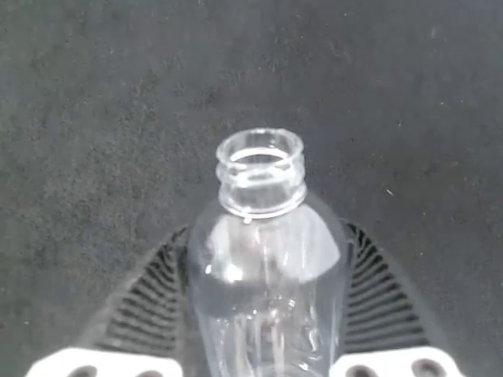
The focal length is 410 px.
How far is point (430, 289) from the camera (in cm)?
20.9
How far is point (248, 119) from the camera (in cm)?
20.8
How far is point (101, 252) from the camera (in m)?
0.21
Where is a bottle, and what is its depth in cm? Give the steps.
Pixel: (266, 248)
Opposite edges: (189, 263), (346, 263)
Size in pixels = 346 - 189 = 157 px
Physical size: about 4.5 cm
Depth = focal length * physical size / size in pixels = 410 * 4.5 / 157 = 11.8 cm
